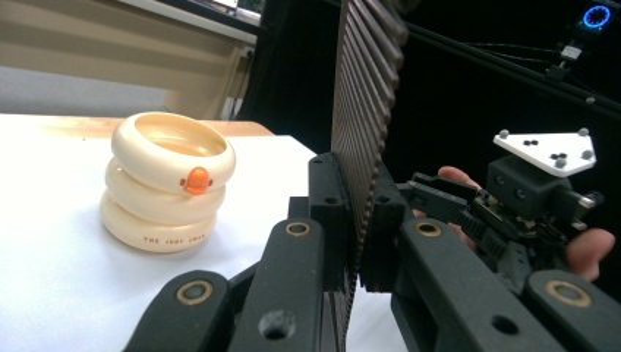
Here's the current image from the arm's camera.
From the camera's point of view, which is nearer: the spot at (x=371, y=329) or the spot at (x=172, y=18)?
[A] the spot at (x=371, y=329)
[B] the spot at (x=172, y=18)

[A]

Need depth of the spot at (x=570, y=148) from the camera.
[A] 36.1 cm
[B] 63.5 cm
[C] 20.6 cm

[C]

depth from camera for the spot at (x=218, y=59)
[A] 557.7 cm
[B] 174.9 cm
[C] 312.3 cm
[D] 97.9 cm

[B]

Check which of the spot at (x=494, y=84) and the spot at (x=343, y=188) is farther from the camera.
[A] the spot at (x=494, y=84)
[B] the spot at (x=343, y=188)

[A]

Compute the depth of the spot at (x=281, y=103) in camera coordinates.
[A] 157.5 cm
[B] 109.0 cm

[A]

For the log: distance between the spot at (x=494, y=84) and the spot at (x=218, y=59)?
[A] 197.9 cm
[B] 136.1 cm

[B]

